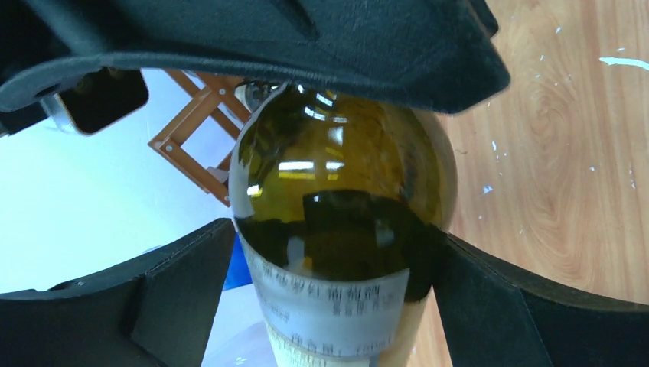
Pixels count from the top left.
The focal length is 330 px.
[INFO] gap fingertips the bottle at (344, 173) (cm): 7.1
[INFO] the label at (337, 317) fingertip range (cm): 5.5
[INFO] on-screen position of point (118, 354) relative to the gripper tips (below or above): below
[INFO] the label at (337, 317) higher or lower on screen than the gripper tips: lower
